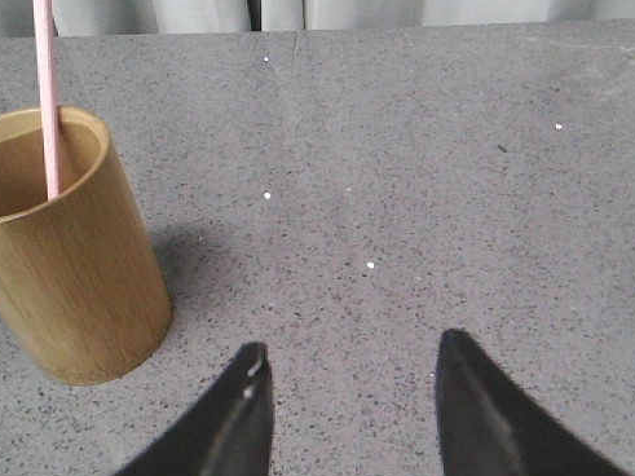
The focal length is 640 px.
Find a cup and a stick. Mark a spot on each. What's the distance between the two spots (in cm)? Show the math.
Cup: pixel (66, 269), depth ≈ 28.4 cm
Stick: pixel (40, 40), depth ≈ 30.4 cm
Offset in the image plane ≈ 10.8 cm
Depth offset = 30.4 − 28.4 = 2.0 cm
Distance = √(offset in the image plane² + depth offset²) = √(10.8² + 2.0²) = 11.0 cm
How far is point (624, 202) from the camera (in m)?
0.438
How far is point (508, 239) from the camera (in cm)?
41.6
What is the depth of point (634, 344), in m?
0.357
